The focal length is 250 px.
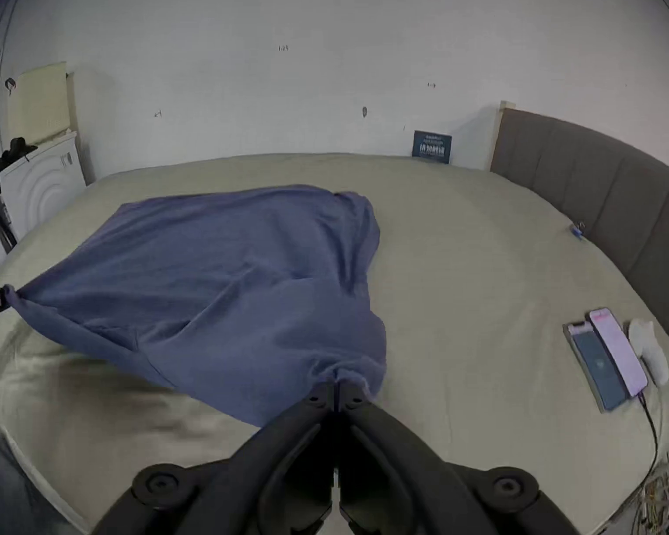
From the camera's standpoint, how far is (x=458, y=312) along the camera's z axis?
0.889ft

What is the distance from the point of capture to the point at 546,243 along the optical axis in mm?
389

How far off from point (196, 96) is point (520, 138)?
4.408ft

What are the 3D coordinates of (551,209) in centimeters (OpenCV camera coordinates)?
(60.0, -16.9, 50.6)

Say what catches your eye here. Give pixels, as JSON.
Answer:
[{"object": "grey headboard", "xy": [630, 211]}]

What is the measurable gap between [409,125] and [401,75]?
22.5 cm

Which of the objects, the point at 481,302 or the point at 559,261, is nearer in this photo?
the point at 481,302

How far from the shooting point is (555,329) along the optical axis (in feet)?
0.787

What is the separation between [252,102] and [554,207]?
1175 millimetres

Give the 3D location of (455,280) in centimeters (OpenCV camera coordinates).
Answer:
(16.5, 1.7, 31.5)

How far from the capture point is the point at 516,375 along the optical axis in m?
0.202

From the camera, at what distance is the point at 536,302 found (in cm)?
27.7

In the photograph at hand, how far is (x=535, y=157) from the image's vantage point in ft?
1.968

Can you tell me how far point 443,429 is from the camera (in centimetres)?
16.9

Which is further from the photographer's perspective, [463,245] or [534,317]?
[463,245]

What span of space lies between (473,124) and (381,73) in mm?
465

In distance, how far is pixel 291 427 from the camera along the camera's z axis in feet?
0.230

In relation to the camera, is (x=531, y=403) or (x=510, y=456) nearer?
(x=510, y=456)
